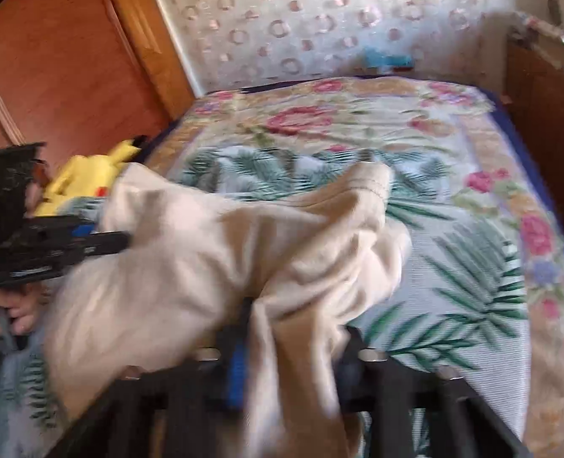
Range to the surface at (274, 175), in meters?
0.60 m
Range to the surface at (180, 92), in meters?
1.86 m
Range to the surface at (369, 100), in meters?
0.93 m
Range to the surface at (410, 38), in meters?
1.21 m
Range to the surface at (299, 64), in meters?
1.63 m
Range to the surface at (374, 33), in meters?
1.28 m
